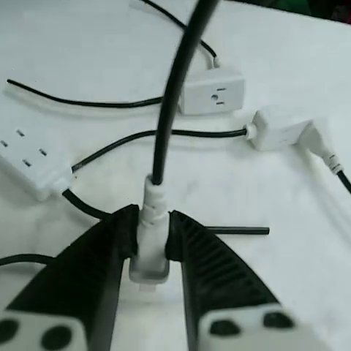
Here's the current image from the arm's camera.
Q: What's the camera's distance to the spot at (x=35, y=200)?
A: roughly 8.0 in
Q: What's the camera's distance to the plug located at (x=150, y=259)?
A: roughly 4.9 in
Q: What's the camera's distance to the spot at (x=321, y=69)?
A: roughly 12.1 in
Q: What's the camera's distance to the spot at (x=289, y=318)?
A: roughly 3.1 in
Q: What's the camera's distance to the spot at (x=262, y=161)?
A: roughly 9.3 in
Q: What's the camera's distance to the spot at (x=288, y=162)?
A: roughly 9.4 in
